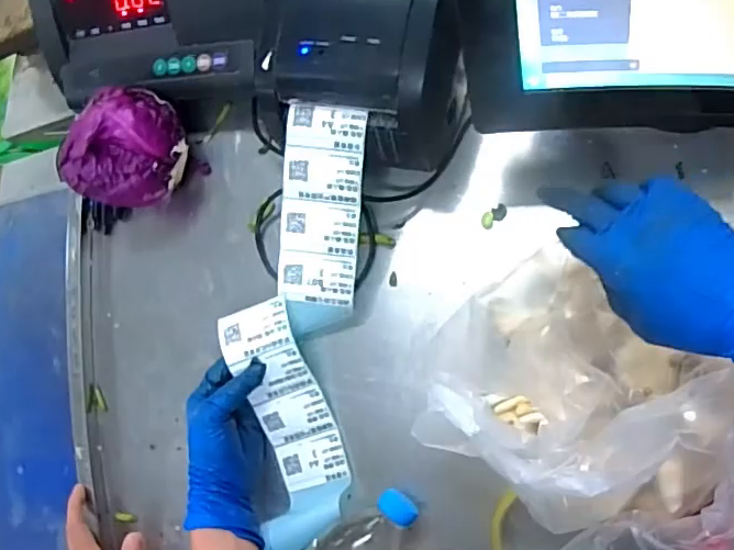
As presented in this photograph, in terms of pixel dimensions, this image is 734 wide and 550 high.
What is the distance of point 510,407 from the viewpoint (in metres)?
0.409

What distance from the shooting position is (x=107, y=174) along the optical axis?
54.9 cm

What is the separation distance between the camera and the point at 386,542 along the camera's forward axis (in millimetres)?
510

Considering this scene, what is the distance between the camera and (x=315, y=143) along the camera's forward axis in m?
0.505

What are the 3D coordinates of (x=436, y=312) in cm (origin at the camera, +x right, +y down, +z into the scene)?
(5.6, 3.0, 54.3)

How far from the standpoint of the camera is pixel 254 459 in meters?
0.540

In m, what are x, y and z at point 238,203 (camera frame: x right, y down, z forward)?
(-0.117, -0.066, 0.606)

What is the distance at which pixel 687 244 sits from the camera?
33.0cm

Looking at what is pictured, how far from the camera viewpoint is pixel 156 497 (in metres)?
0.588

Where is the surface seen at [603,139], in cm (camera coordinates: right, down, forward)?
(19.1, -11.9, 53.6)

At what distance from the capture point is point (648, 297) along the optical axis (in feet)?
1.122

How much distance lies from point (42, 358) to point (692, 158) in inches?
33.92

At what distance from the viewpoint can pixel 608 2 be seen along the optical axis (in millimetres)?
380
